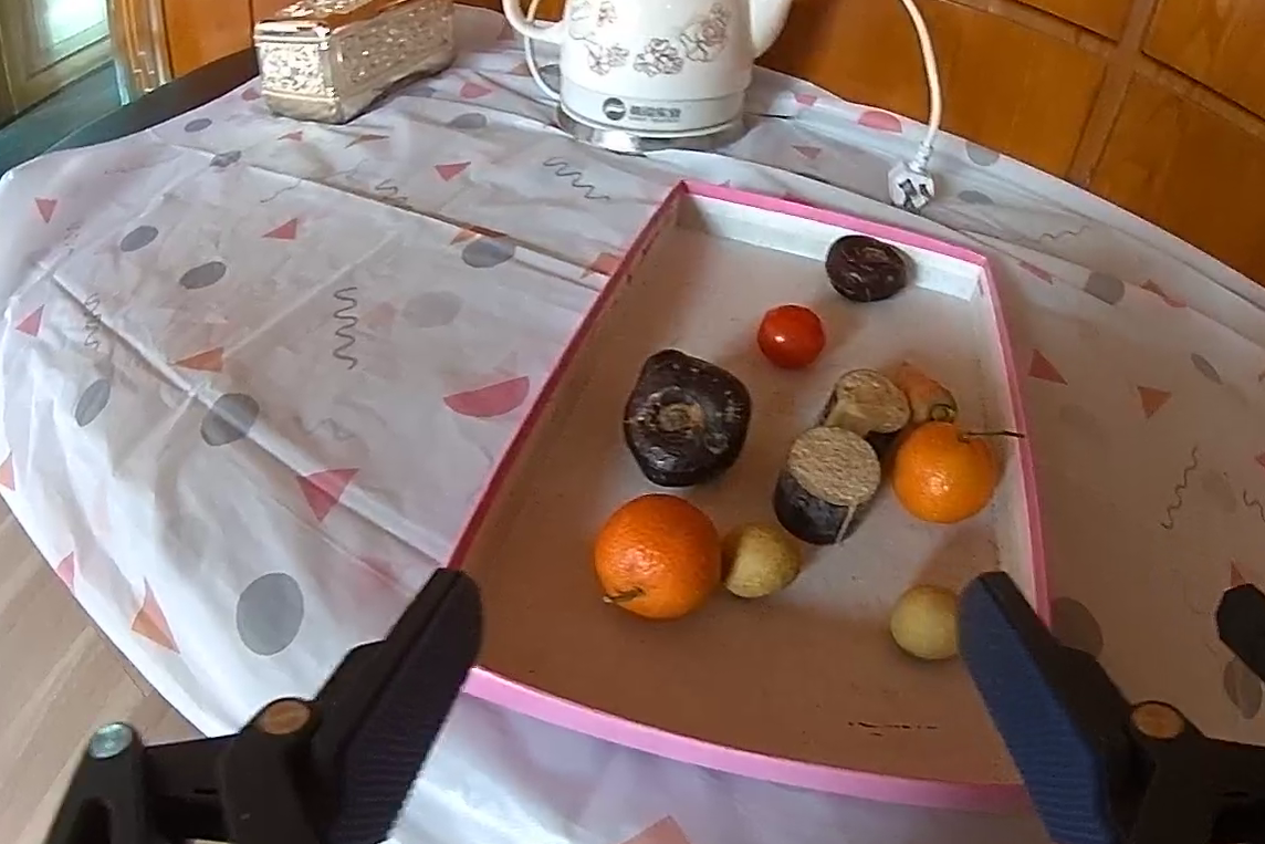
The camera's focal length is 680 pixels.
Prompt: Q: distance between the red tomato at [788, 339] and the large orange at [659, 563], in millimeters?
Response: approx 137 mm

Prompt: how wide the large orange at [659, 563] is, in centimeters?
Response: About 3.8 cm.

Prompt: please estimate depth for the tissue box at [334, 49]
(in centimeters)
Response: Maybe 44.0 cm.

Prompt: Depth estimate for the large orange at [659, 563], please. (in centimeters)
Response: It's 19.1 cm away.

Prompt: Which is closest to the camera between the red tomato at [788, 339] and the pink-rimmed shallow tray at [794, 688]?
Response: The pink-rimmed shallow tray is in front.

